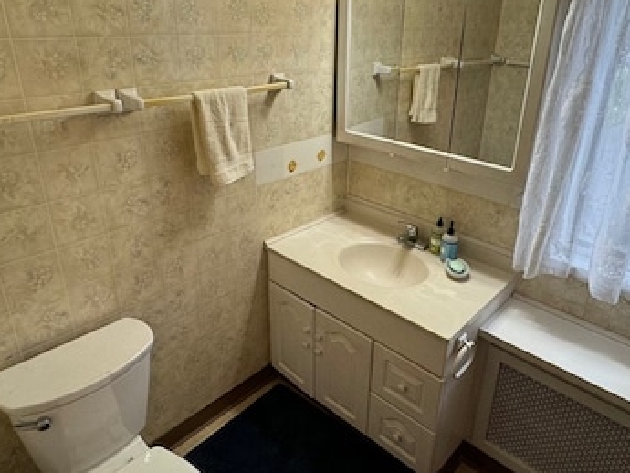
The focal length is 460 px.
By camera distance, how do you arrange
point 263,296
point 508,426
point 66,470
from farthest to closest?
point 263,296 > point 508,426 > point 66,470

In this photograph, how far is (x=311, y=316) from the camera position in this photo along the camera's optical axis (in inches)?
75.7

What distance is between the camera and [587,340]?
1.56 metres

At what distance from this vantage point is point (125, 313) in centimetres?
166

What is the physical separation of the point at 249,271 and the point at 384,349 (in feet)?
2.15

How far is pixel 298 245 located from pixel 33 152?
102 centimetres

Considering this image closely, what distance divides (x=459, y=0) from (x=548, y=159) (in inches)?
25.5

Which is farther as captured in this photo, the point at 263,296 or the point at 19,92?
the point at 263,296

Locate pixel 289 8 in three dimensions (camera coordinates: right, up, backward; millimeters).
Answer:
(-89, 851, -1657)

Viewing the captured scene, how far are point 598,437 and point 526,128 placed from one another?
1.02 meters

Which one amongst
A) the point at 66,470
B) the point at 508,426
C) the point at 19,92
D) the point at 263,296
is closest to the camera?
the point at 19,92

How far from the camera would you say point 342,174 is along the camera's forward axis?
2.21m

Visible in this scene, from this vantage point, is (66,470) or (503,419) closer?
(66,470)

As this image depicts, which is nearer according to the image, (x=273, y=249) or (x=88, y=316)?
(x=88, y=316)

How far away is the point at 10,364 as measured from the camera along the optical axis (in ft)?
4.80

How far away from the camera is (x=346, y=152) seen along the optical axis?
2165 mm

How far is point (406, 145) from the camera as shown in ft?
6.07

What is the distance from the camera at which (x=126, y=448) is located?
157 cm

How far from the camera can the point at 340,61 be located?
74.6 inches

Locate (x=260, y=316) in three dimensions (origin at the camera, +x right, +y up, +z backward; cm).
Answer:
(-23, -35, -215)

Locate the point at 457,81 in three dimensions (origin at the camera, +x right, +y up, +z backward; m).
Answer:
(0.54, 0.59, -1.67)

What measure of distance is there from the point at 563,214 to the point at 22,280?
165 cm

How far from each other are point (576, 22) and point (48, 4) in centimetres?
144
